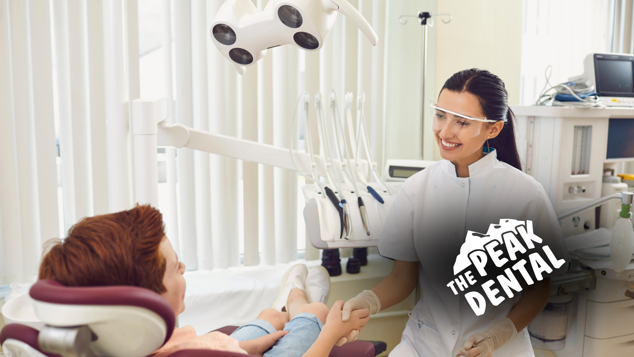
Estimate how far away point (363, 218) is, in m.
1.32
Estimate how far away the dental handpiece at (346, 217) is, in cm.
129.5
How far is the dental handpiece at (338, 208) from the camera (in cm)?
135.0
